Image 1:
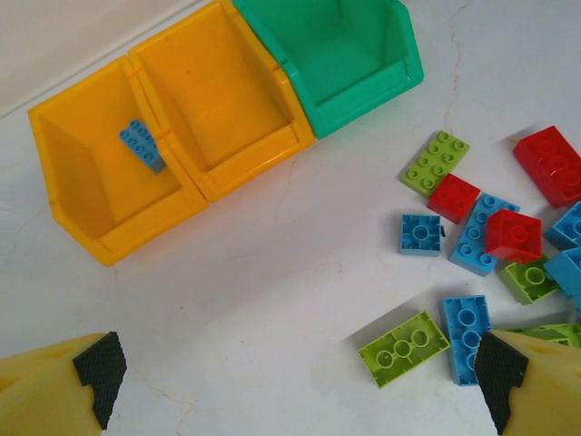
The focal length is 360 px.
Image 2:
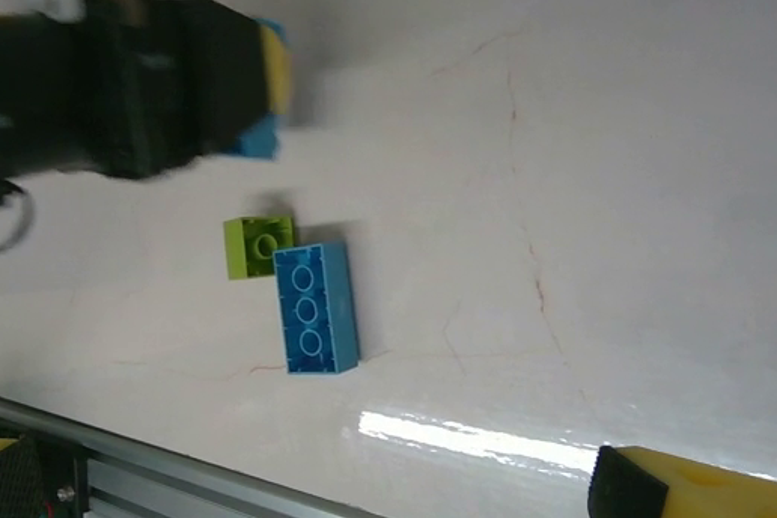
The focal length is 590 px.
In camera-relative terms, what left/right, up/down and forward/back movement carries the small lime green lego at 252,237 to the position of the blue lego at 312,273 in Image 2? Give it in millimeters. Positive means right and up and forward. 31, -18, -17
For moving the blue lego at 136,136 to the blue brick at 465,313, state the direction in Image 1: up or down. down
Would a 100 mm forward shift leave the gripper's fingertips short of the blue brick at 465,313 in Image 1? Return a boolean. True
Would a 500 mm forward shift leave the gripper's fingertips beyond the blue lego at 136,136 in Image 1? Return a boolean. True
